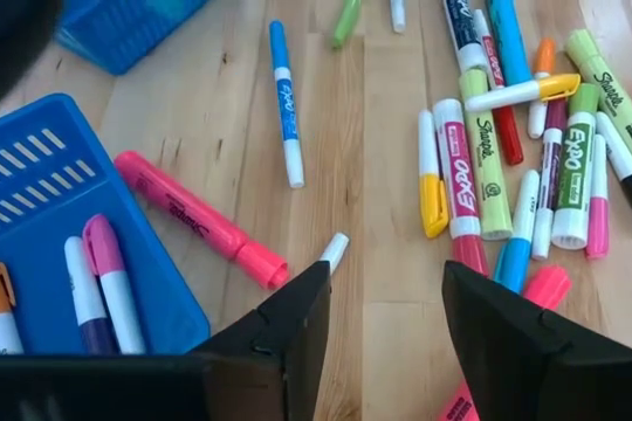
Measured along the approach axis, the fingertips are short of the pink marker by 96 millimetres.
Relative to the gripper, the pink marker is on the left.
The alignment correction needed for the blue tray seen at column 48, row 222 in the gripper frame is 189 millimetres to the left and 24 millimetres down.
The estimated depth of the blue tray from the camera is 218 millimetres.
